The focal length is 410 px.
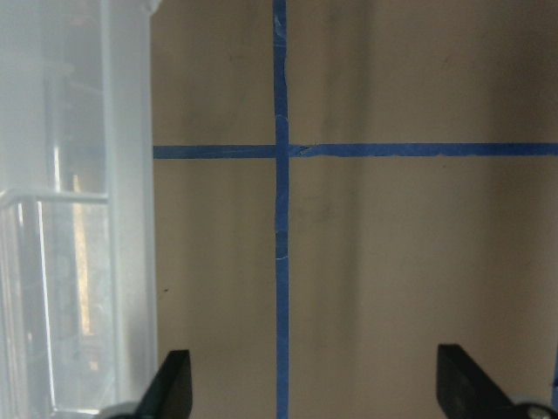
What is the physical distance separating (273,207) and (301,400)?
16.6cm

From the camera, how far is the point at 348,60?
299mm

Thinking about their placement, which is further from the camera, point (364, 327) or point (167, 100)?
point (364, 327)

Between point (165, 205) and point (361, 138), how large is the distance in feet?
0.522

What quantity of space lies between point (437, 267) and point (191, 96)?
234mm

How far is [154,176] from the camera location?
30.9 centimetres

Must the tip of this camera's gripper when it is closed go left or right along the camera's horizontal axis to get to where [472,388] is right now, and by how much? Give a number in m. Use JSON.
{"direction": "right", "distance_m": 0.044}

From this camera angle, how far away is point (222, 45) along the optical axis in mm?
295

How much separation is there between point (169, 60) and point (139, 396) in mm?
242

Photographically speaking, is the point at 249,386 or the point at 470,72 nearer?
the point at 470,72

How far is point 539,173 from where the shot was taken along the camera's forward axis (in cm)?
31.6

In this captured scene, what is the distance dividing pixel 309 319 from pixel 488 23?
0.264 metres

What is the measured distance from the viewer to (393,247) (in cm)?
32.3

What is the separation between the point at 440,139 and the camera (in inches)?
12.21

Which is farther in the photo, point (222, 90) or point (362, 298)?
point (362, 298)

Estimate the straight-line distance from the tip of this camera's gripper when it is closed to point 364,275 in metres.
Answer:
0.175

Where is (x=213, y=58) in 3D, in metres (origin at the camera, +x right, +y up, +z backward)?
(-0.049, 0.111, -0.296)

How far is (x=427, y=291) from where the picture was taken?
1.082ft

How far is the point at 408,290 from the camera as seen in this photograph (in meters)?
0.329

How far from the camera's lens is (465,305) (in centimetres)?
33.3

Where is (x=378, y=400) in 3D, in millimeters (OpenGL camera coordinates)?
(83, -162, -344)

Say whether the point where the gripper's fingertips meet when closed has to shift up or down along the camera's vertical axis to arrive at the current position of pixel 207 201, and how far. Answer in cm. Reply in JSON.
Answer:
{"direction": "up", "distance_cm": 6.4}

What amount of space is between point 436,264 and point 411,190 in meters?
0.064

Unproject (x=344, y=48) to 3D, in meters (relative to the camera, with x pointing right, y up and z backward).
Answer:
(0.047, 0.118, -0.298)

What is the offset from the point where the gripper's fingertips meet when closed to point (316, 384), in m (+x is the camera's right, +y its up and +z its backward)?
(0.019, -0.089, -0.180)
